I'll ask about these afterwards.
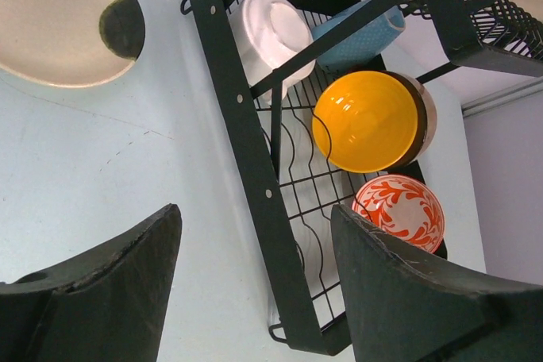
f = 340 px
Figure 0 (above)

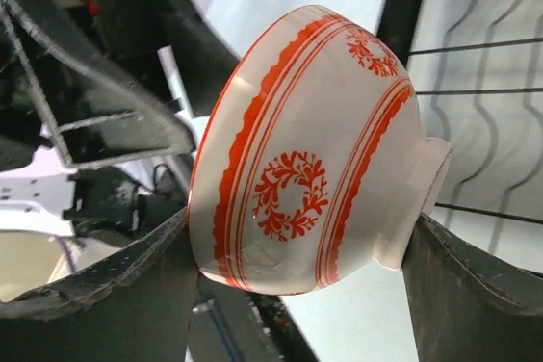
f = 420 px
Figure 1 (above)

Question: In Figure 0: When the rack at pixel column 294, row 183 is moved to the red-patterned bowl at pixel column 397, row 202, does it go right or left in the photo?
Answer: right

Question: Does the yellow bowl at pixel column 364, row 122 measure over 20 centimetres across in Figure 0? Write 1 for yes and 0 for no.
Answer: 0

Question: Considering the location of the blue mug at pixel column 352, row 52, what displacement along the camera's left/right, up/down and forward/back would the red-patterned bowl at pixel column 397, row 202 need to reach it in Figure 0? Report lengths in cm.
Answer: left: 6.4 / up: 19.7 / back: 1.5

